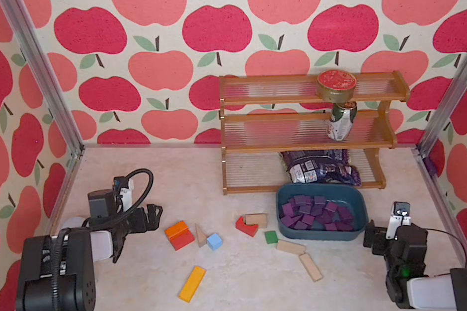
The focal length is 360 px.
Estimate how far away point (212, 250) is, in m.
0.985
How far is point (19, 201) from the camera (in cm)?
94.0
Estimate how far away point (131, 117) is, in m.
1.187
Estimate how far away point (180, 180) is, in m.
1.145
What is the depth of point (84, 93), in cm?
111.0
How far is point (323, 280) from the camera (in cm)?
93.3
